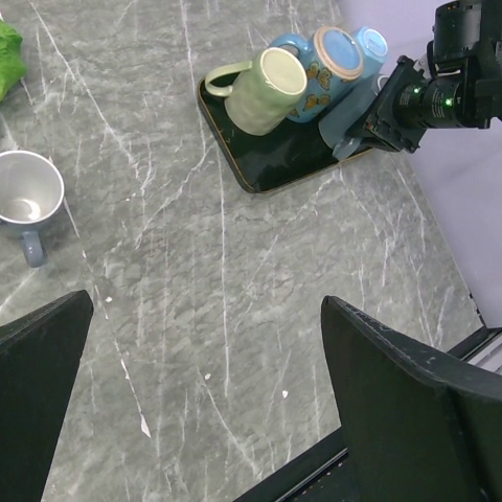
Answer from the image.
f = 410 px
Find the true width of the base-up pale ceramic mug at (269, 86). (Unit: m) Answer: About 0.116m
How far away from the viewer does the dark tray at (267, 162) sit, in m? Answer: About 0.591m
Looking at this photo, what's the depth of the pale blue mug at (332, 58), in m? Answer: About 0.537m
